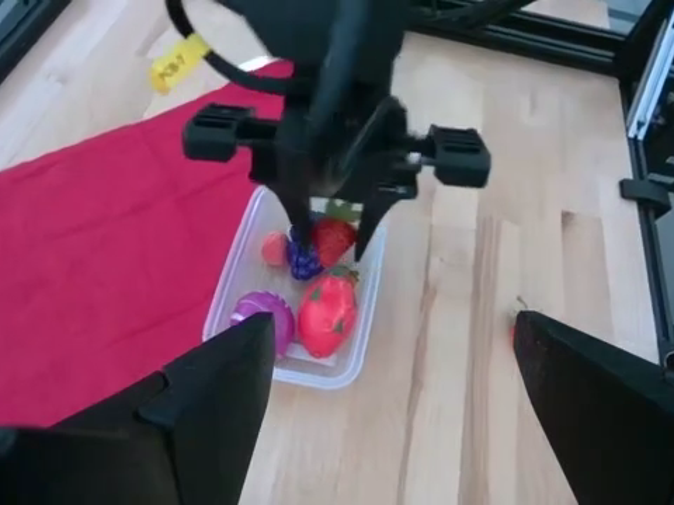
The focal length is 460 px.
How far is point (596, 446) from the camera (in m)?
0.077
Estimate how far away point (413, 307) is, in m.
0.422
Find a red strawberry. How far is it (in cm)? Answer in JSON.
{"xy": [327, 313], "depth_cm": 36.0}
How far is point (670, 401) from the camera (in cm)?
6.2
